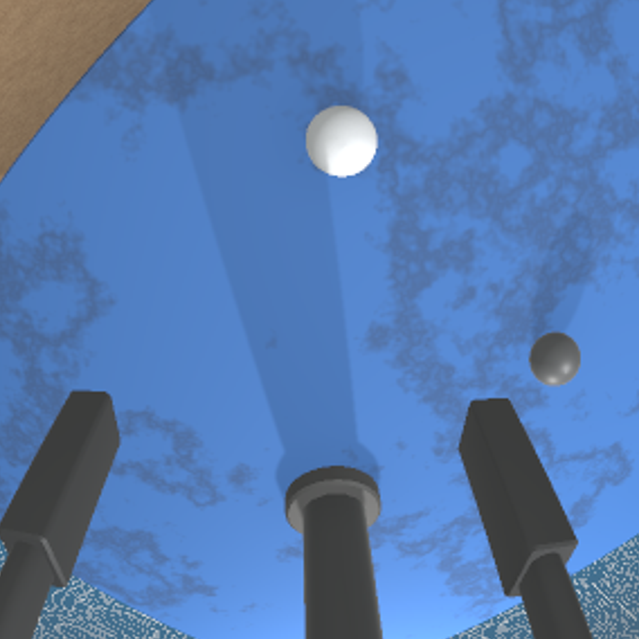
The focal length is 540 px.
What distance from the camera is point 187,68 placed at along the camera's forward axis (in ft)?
0.979

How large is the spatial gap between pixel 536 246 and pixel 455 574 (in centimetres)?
41.6

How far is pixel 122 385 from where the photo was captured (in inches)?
16.36

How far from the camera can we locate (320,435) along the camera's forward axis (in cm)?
45.2

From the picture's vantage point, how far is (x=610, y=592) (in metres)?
2.119

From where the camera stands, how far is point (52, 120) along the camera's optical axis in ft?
1.004

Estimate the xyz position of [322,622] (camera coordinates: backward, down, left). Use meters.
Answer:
(-0.344, 0.217, -0.005)

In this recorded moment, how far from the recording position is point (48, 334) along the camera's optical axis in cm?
38.7

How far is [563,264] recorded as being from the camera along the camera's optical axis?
1.255 ft

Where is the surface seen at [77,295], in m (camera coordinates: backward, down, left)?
(-0.372, -0.016, 0.180)

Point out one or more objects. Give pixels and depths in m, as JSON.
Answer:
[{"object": "ball", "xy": [340, 140], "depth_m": 0.288}]

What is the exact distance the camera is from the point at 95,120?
309mm
